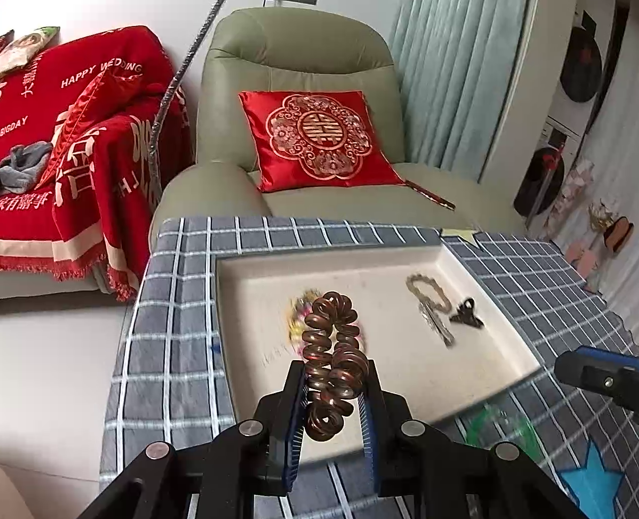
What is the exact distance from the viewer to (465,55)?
859 mm

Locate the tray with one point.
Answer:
(505, 348)

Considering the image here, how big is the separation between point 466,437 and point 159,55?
5.063 ft

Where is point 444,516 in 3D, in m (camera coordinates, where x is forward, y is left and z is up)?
(0.039, -0.023, -0.048)

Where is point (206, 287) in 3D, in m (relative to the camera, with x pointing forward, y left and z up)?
(0.313, 0.121, -0.028)

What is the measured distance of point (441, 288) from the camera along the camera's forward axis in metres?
0.354

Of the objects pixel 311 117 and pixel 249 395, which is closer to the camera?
pixel 249 395

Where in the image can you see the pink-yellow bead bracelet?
[298, 312]

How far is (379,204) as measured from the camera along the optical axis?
742 millimetres

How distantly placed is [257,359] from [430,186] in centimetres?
81.2

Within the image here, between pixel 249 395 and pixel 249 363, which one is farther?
pixel 249 363

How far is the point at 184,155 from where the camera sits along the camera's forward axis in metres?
1.186

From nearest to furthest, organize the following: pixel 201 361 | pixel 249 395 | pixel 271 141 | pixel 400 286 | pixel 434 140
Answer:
pixel 249 395 → pixel 201 361 → pixel 400 286 → pixel 271 141 → pixel 434 140

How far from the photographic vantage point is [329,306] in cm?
13.0

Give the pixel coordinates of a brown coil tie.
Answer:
[332,348]

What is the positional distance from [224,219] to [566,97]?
192.9cm

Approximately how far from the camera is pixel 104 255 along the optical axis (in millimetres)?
674

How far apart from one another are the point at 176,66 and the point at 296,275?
141.7 cm

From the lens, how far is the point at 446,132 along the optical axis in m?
1.052

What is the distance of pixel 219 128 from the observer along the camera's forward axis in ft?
2.921
